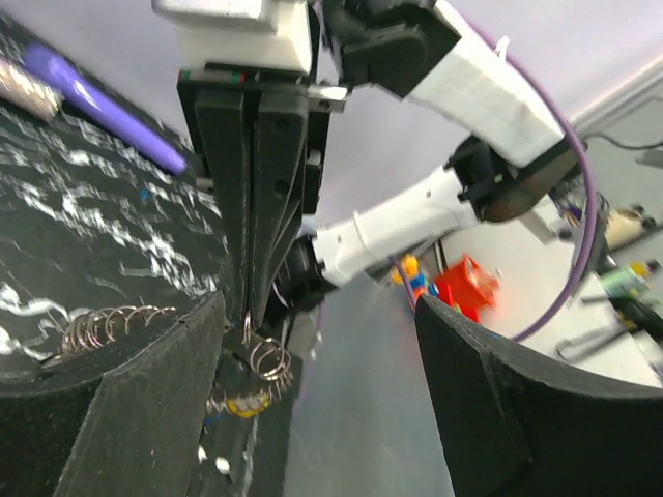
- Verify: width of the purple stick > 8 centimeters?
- Nope
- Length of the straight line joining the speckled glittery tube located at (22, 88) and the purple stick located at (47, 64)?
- 5.3 centimeters
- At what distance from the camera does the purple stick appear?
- 51.3 centimeters
